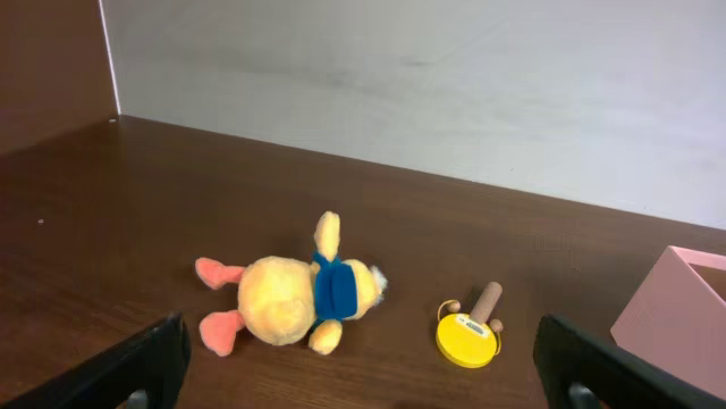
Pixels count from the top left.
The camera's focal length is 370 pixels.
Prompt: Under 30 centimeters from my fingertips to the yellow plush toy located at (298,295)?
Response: Yes

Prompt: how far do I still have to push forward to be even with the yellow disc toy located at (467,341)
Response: 15.8 centimeters

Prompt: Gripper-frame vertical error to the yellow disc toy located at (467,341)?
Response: Down: 16.7 centimeters

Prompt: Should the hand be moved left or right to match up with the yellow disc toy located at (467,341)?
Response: Right

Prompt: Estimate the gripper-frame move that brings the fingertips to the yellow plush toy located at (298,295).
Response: Left: 4.8 centimeters, down: 10.7 centimeters, forward: 14.3 centimeters

